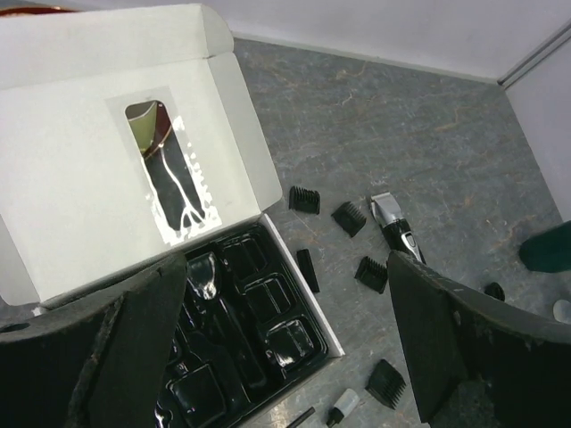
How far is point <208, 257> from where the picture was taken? About 43.0 centimetres.
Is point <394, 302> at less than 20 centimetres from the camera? yes
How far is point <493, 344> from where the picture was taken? 7.1 centimetres.
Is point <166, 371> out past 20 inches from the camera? no
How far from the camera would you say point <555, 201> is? 79.1 centimetres, roughly.
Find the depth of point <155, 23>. Estimated at 37.6 centimetres.
